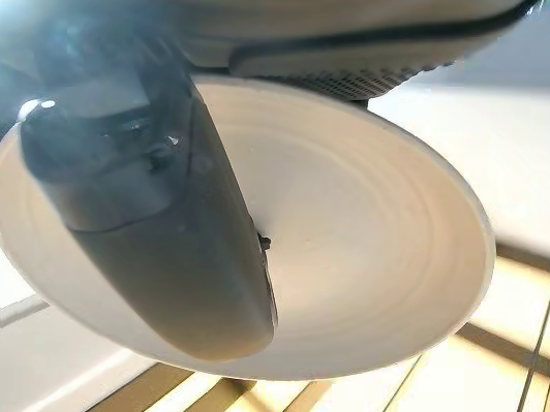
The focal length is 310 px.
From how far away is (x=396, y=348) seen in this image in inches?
6.55

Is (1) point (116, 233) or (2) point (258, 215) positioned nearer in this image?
(1) point (116, 233)

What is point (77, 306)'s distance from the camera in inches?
6.75

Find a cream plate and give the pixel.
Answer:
[369,251]

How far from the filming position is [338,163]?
0.114 meters

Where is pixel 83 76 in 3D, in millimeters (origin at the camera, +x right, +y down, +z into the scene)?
(-30, -20, 49)

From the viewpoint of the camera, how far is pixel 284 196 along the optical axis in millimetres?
131

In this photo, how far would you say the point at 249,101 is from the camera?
7.8cm

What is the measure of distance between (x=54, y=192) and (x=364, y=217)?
0.371 feet

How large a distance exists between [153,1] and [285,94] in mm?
30

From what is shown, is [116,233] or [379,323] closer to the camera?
[116,233]

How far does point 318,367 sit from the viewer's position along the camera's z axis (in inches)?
6.96

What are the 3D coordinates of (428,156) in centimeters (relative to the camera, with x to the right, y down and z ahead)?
(4.0, -1.3, 8.5)

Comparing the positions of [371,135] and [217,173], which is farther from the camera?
[371,135]

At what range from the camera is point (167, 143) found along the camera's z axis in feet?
0.168

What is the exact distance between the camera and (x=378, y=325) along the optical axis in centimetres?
17.1

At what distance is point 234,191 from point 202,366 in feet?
0.564

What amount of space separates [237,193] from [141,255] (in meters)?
0.023
